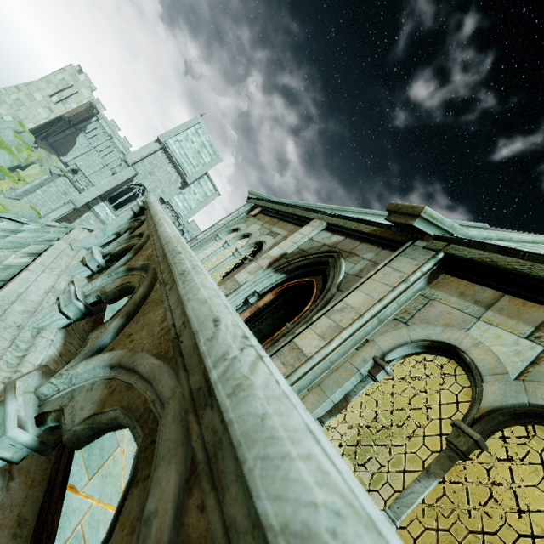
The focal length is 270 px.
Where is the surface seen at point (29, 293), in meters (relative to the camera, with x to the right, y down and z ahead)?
(-1.85, 0.17, 2.08)

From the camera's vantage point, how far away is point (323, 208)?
9.89 metres

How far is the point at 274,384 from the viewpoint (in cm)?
40

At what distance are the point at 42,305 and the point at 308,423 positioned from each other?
2273 millimetres

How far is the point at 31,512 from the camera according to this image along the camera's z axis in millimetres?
940

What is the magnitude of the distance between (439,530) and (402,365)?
1295 centimetres

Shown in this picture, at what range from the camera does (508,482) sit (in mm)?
10766

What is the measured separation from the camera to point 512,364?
8.06ft

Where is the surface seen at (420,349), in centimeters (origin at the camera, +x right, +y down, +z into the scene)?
(163, 86, 300)

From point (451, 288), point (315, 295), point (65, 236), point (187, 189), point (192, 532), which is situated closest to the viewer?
point (192, 532)

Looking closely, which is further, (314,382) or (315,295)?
(315,295)

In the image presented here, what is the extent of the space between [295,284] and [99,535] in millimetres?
4094

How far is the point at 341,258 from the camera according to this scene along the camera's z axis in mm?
4621

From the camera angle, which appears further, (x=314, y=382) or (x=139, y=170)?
(x=139, y=170)

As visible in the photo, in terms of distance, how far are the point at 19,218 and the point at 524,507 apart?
17.5m

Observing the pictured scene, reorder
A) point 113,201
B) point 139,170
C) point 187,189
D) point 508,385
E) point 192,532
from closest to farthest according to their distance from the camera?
point 192,532 → point 508,385 → point 139,170 → point 187,189 → point 113,201

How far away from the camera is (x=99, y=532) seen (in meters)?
1.48

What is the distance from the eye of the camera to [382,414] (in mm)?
14727

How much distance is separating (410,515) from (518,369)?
154cm

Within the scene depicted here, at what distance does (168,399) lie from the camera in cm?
61

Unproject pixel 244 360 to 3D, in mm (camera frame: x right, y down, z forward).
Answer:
(-46, 147, 451)

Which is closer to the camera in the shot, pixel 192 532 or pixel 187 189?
pixel 192 532

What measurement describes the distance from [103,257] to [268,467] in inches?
109
